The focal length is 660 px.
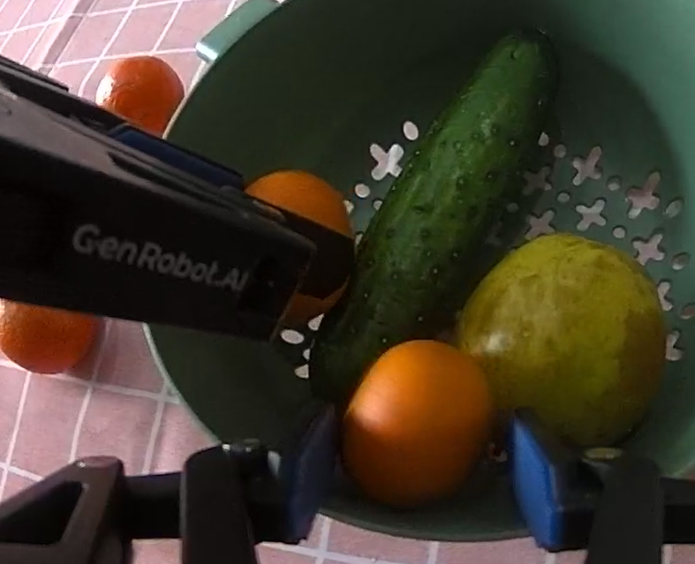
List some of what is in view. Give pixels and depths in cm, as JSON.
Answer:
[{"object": "cucumber", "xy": [459, 191], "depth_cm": 21.1}, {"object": "green colander", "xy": [611, 22], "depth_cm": 20.7}, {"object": "yellow-green round fruit", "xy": [566, 336], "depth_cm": 16.5}, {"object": "loose orange", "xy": [138, 94], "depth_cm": 29.0}]

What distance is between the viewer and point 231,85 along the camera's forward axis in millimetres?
218

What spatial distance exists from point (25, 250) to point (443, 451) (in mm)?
89

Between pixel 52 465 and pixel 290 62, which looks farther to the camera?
pixel 52 465

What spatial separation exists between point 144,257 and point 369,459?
2.64 inches

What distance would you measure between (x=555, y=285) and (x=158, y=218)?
0.117 meters

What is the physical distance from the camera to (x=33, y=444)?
0.265 m

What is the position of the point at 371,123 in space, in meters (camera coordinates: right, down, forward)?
(0.009, -0.064, 0.261)

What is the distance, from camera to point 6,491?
258 millimetres

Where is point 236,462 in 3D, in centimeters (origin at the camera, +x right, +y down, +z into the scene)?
(-1.7, 2.6, 9.4)

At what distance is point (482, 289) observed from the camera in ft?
0.619

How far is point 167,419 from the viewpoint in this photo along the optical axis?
252 mm

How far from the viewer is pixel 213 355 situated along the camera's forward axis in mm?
193

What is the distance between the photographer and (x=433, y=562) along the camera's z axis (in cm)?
20.4

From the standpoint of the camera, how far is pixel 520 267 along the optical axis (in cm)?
18.1

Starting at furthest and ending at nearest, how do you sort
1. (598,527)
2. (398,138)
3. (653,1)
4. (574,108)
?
(398,138), (574,108), (653,1), (598,527)

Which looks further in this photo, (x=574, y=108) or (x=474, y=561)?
(x=574, y=108)

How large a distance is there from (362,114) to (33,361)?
0.555ft
